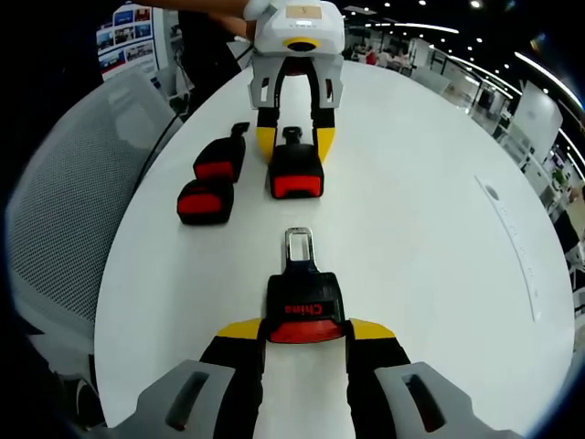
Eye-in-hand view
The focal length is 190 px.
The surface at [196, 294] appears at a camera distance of 5.4 in.
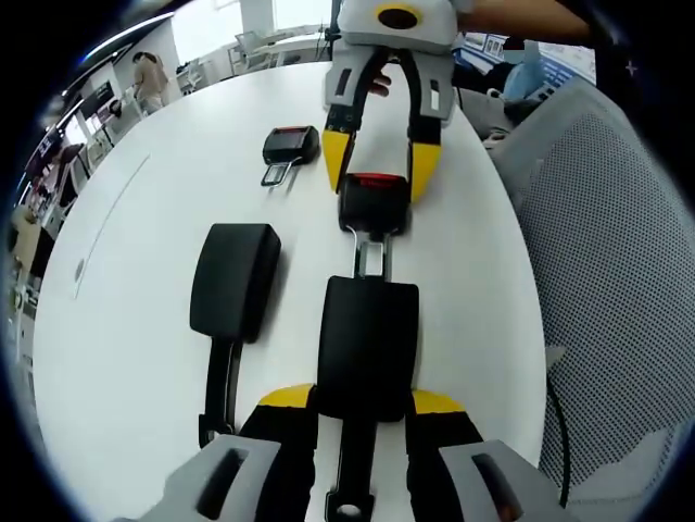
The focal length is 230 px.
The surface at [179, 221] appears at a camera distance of 6.9 in.
